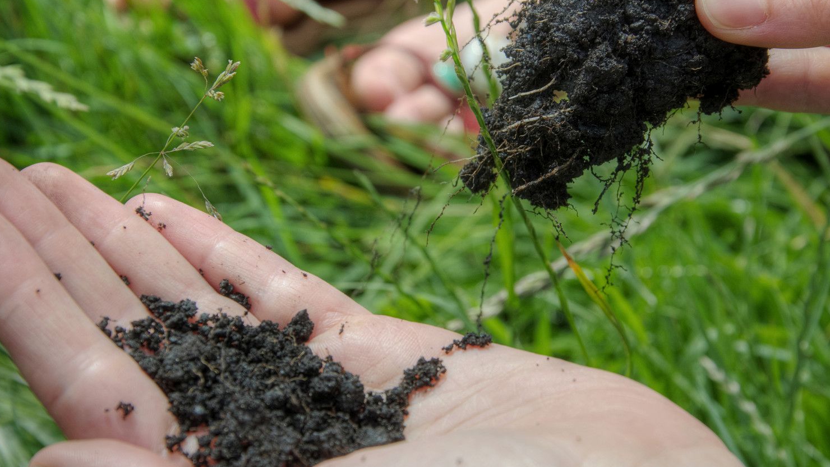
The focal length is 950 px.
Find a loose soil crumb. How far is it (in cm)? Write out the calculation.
Location: (260, 393)
Edge pixels: (98, 325), (401, 433)
Size in pixels = √((401 − 98)² + (433 − 325)²) = 322 px
Physical size ≈ 7.5 cm
Depth = focal length × physical size / size in pixels = 950 × 7.5 / 322 = 22.1 cm
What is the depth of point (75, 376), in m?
0.206
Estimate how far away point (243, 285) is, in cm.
24.3
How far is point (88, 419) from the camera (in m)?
0.205
